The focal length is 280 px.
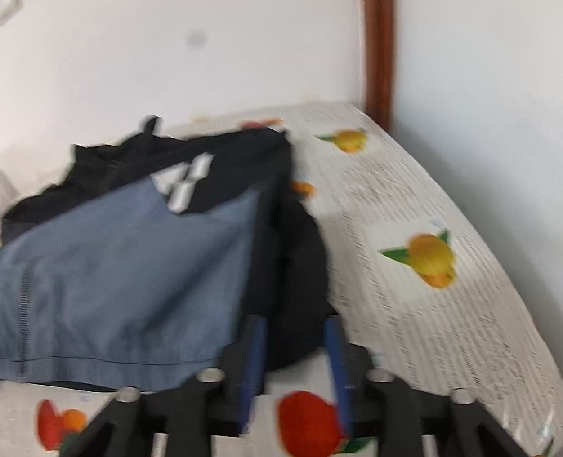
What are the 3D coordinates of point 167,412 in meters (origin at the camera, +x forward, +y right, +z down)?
(0.062, -0.034, 0.052)

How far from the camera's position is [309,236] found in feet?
0.691

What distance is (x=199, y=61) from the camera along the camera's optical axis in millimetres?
439

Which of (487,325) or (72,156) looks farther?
(72,156)

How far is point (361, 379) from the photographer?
0.231 ft

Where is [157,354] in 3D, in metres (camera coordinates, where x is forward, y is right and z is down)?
(0.170, -0.091, 0.088)

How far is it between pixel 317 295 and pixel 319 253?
3.3 centimetres

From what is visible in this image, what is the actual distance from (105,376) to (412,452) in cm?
21.3

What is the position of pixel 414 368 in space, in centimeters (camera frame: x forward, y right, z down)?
(15.8, 9.2, 9.5)

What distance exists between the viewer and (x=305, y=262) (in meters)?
0.195

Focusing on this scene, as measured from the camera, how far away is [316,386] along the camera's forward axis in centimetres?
15.8

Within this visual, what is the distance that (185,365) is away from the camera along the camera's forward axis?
0.537 ft

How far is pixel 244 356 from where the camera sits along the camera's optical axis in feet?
0.269

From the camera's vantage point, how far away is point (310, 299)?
7.00 inches

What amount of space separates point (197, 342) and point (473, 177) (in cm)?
40.1

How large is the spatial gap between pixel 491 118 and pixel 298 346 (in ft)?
1.161

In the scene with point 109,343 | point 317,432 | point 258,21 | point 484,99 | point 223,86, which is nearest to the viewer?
point 317,432

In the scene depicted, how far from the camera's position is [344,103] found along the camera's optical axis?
53.7cm

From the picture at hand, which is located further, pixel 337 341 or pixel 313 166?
pixel 313 166

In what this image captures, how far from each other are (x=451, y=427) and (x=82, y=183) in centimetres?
56.3

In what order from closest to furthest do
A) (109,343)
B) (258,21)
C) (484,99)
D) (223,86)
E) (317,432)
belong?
(317,432) < (109,343) < (484,99) < (258,21) < (223,86)

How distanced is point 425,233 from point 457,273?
55 millimetres

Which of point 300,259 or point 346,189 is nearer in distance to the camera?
point 300,259
